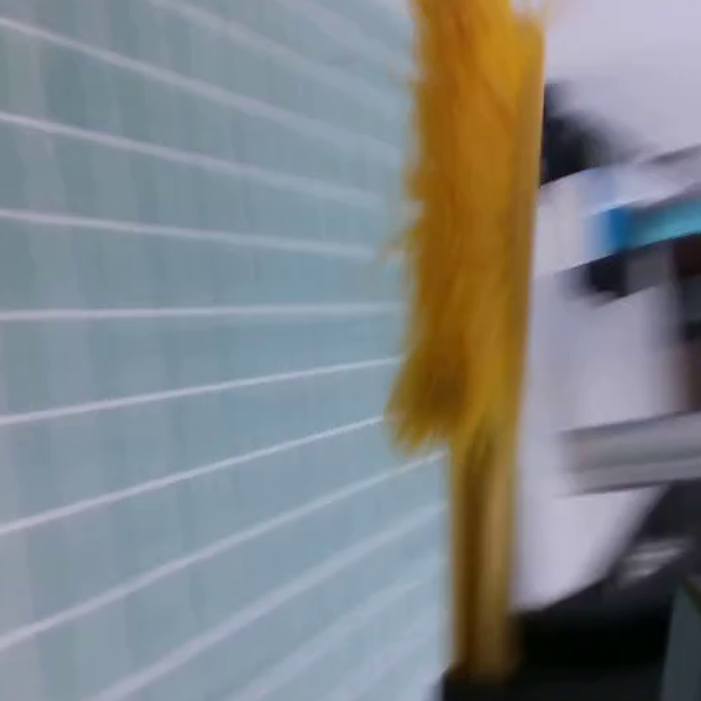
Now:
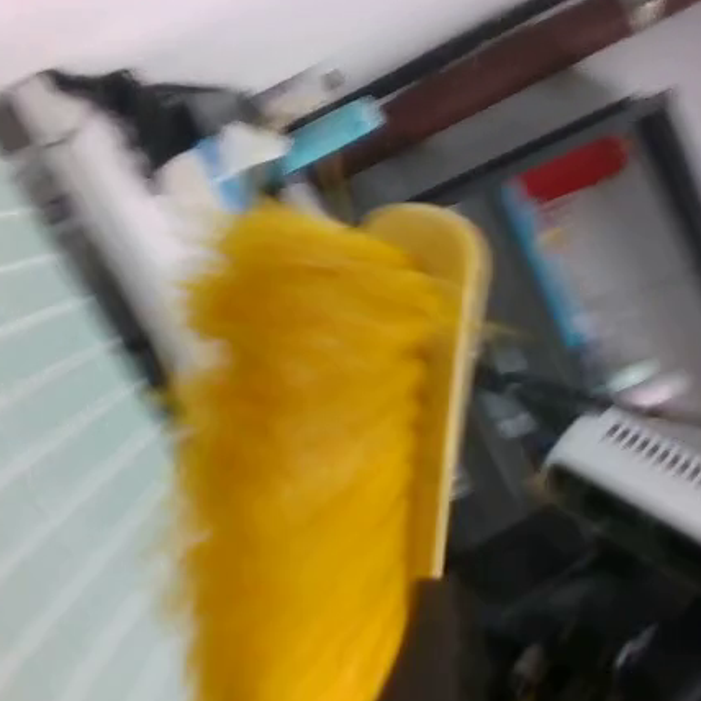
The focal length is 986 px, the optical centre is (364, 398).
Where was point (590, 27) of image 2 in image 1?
out of view
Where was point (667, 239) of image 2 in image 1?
out of view
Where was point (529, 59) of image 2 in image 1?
out of view
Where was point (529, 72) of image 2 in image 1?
out of view
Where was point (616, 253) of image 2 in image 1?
out of view
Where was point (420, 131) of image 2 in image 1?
out of view
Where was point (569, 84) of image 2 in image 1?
out of view
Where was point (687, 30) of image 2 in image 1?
out of view
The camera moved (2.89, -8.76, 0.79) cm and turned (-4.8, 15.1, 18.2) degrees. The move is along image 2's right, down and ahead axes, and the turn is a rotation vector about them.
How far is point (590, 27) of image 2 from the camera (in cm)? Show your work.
Same point in image 1: out of view, so can't triangulate
Depth ≈ 259.5 cm
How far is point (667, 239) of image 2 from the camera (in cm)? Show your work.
Same point in image 1: out of view, so can't triangulate
Depth ≈ 275.7 cm
